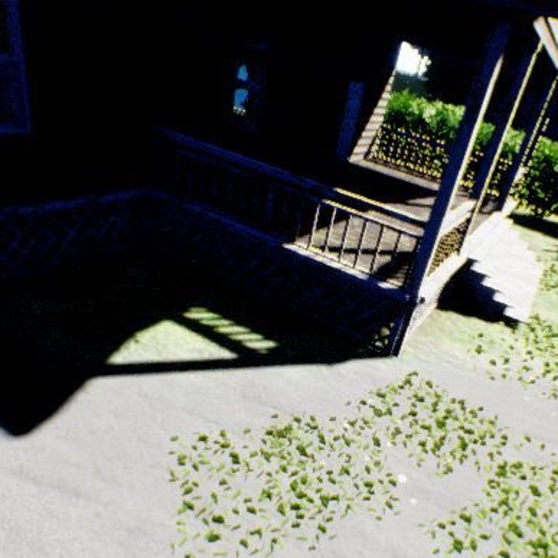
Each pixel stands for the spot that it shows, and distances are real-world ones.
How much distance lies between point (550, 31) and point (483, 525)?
24.3 ft

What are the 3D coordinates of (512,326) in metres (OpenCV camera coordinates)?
(4.48, 0.93, 8.26)

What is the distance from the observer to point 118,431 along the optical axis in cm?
470

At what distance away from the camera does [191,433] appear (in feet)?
15.7

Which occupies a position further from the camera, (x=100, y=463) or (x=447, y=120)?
(x=447, y=120)

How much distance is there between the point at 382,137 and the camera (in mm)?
19925

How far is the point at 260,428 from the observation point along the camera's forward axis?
4974 mm

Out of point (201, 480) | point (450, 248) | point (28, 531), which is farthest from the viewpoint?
point (450, 248)

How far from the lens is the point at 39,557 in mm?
3461

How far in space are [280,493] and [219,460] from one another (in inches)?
26.9

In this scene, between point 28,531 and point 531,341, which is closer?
point 28,531

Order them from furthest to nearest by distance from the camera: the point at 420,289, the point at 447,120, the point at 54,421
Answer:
the point at 447,120 → the point at 420,289 → the point at 54,421

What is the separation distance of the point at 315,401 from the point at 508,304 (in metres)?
4.92

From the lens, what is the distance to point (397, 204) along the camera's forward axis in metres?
11.2

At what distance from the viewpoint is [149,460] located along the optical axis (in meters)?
4.40

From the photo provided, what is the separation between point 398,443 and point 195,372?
2593 millimetres

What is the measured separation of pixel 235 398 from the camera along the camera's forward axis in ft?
17.7

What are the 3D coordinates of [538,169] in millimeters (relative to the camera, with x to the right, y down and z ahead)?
(9881, -4067, 16972)

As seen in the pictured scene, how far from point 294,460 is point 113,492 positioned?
5.58 feet

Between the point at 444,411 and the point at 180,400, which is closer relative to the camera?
the point at 180,400

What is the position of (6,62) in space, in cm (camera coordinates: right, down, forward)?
(-308, -242, 616)

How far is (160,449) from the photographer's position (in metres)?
4.55

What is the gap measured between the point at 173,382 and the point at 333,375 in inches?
80.5
